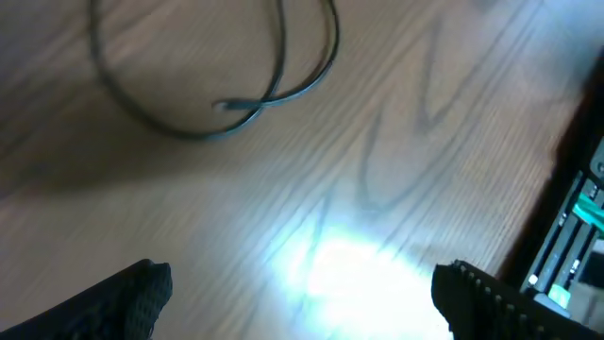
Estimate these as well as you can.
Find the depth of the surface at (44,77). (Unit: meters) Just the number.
0.213
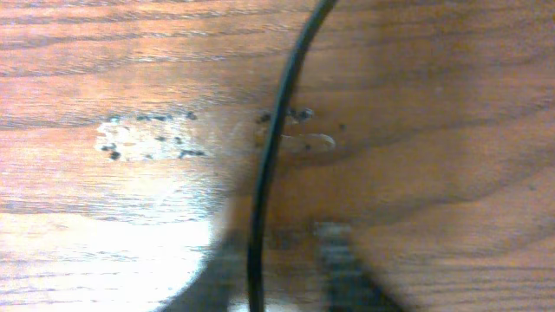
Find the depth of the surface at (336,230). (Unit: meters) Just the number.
0.098
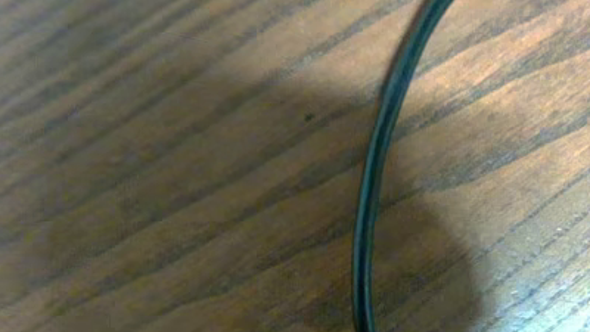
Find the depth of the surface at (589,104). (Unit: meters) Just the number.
0.114
